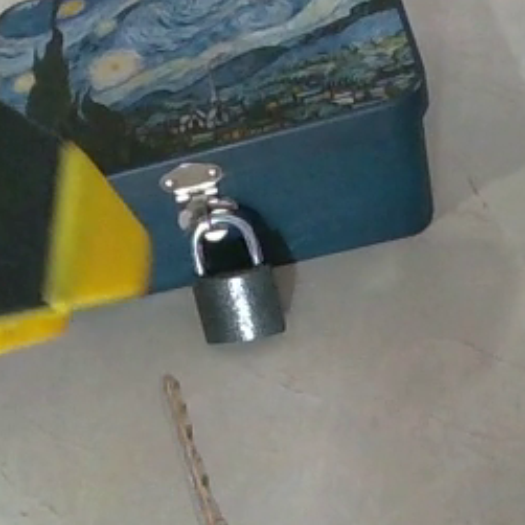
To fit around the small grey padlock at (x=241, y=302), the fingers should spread 30 millimetres.
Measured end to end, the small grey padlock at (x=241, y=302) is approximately 50 millimetres.
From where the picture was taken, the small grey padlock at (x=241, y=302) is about 310 millimetres away.
